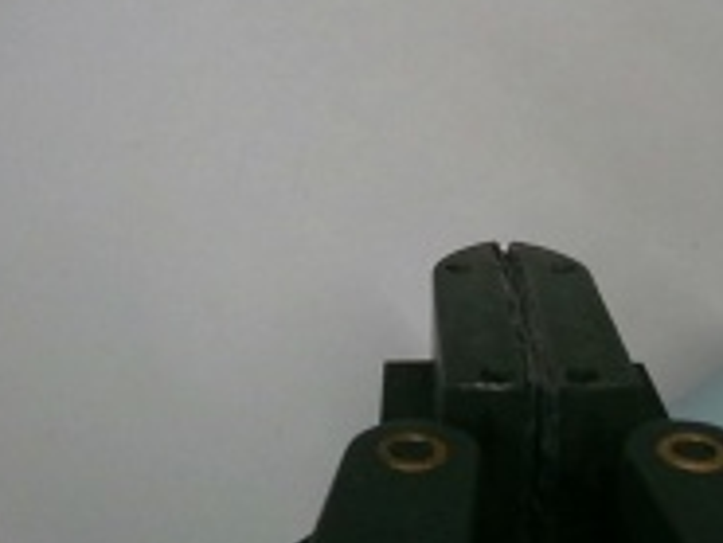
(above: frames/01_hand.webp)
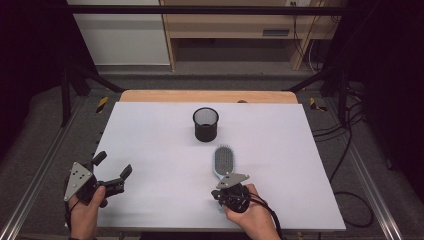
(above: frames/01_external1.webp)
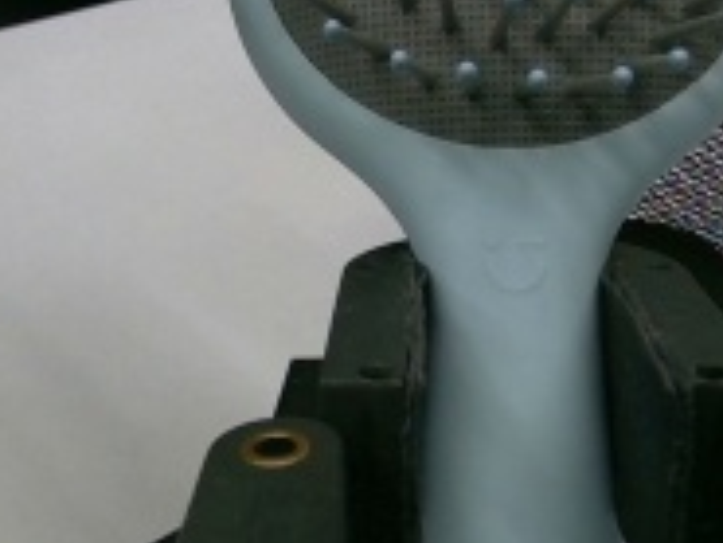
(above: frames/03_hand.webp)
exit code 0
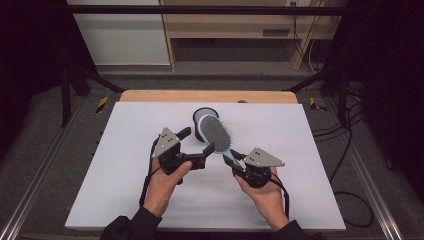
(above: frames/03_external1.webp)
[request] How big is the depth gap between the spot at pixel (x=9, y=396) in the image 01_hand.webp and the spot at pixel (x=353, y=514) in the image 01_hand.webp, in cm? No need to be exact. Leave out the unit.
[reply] 8
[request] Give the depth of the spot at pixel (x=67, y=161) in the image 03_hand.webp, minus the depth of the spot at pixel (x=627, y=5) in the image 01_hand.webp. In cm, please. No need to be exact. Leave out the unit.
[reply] 22
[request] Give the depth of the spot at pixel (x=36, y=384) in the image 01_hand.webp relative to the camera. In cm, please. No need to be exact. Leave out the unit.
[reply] 15
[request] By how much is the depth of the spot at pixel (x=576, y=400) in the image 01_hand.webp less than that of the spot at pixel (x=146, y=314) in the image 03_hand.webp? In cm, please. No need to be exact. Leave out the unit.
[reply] 23
